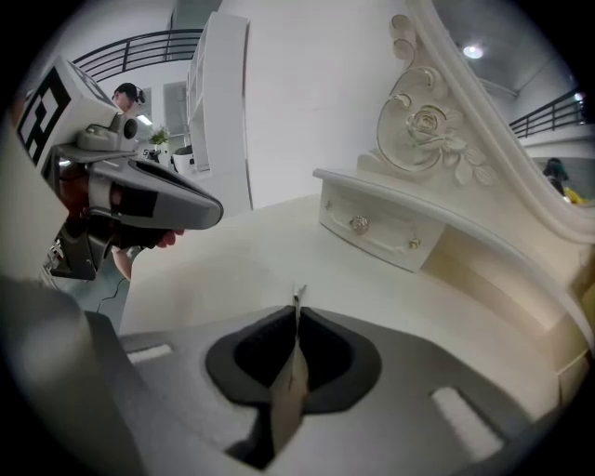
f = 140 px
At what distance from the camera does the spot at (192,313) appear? Around 10.7 cm.
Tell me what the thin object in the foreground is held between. The thin object is held between the dark jaws of the gripper.
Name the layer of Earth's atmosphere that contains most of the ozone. Most of the ozone is in the stratosphere.
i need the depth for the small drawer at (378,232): Around 15.8 cm.
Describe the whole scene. A gripper with dark jaws holds a thin object over a cream-coloured vanity table with carved floral decoration. Another gripper-like device with a black-and-white marker is on the left. White walls, dark railings and a person in a cap are in the background.
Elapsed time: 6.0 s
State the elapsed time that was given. The elapsed time given is 6.0 s.
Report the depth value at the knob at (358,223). Around 17.1 cm.
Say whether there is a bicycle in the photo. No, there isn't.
